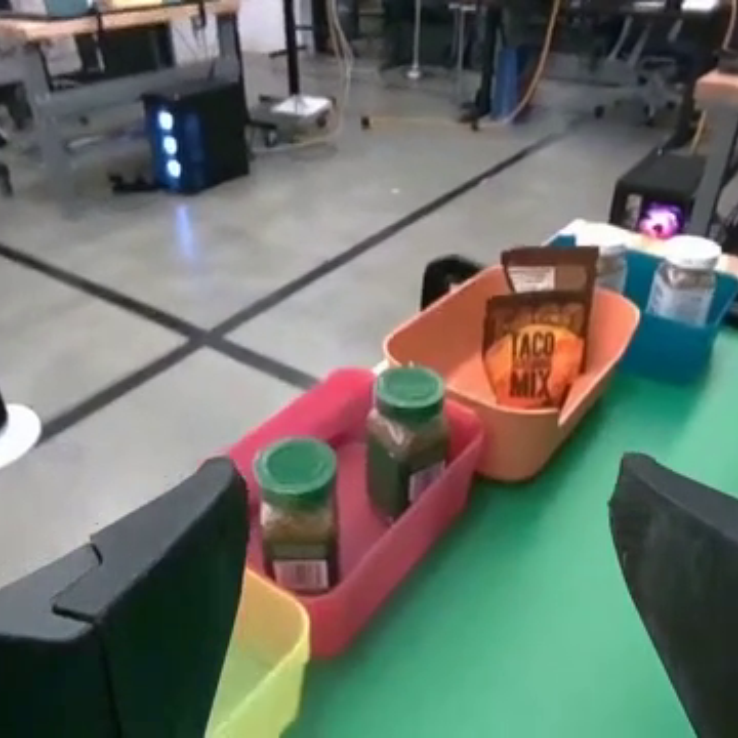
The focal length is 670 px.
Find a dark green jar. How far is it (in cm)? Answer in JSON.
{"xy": [408, 437], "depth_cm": 41.1}
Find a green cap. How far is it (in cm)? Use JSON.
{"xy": [294, 462], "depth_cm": 35.6}
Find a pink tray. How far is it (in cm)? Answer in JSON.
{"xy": [386, 550], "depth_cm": 37.5}
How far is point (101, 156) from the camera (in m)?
3.419
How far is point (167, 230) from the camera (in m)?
3.139
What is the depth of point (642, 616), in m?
0.096
